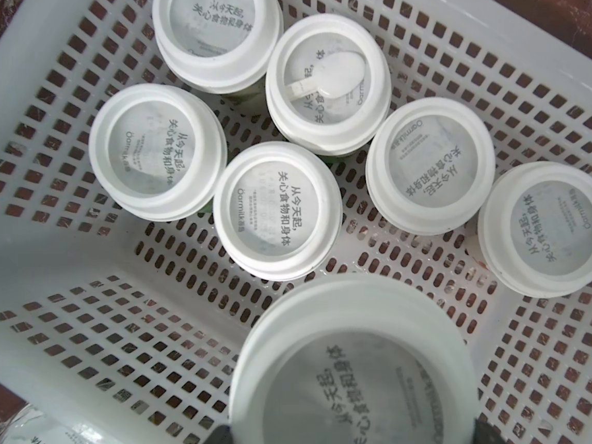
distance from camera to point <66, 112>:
23 cm
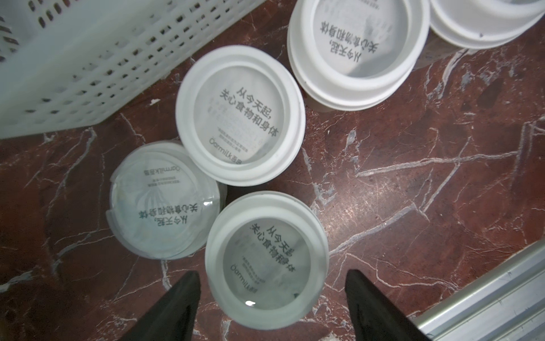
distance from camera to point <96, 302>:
19 cm
